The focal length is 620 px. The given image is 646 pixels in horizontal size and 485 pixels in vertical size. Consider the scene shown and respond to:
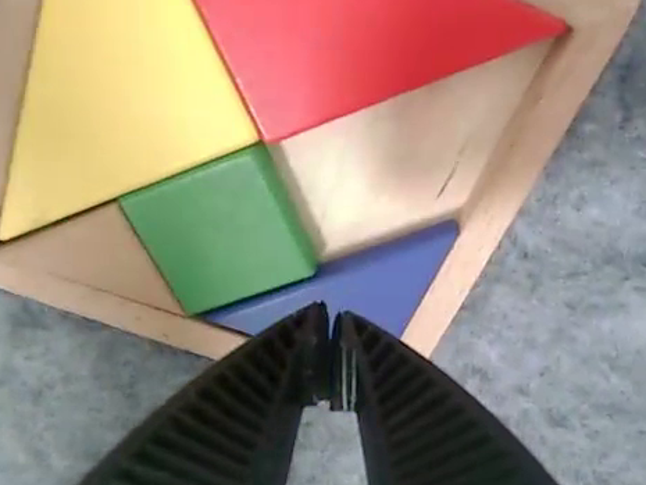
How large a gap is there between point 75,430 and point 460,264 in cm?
12.7

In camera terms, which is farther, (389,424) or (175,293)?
(175,293)

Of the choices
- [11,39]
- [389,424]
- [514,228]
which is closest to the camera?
[389,424]

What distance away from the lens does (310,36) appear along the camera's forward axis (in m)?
0.13

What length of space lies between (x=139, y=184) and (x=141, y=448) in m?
0.07

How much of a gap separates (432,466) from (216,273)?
0.267 ft

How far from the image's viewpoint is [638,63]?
13.2 cm

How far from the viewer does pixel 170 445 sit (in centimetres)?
9.2

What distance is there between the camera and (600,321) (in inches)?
6.52

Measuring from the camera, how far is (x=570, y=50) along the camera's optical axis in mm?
126

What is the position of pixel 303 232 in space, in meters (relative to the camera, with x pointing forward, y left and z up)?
(0.154, 0.005, 0.002)

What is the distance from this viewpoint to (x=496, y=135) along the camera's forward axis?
0.14m

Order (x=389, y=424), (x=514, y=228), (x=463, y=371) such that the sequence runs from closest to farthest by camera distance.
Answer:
(x=389, y=424) → (x=514, y=228) → (x=463, y=371)

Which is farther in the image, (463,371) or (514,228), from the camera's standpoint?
(463,371)

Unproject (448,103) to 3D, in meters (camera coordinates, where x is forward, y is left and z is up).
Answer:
(0.139, -0.028, 0.032)

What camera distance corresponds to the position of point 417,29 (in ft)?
0.41

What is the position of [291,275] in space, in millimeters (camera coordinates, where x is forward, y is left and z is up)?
(153, 8, -8)

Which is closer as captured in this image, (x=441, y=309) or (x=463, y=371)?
(x=441, y=309)

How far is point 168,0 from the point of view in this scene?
12.7 centimetres

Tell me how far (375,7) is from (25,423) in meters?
0.16

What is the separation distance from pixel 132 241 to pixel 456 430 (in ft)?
0.30

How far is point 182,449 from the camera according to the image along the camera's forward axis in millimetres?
91

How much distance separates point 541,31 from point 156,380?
138 millimetres
